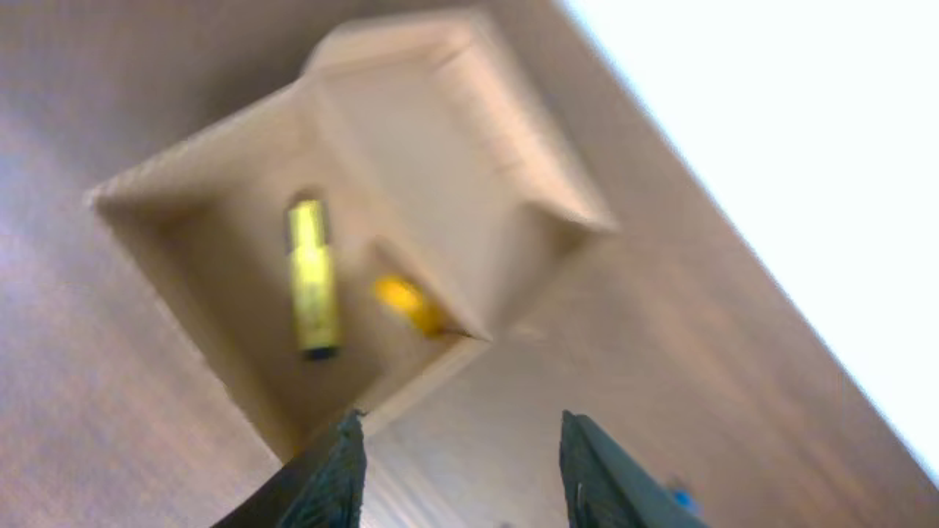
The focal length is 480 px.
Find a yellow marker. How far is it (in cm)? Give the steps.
Pixel: (311, 257)
Opposite edges: (305, 195), (320, 358)
Span in the image = √((320 − 305)² + (358 − 195)²) = 164 px
Actual span ≈ 12.9 cm
Distance from the camera = focal length × actual span ÷ span in the image = 480 × 12.9 ÷ 164 = 37.8 cm
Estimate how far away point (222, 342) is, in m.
0.32
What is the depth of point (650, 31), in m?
0.41
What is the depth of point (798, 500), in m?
0.47
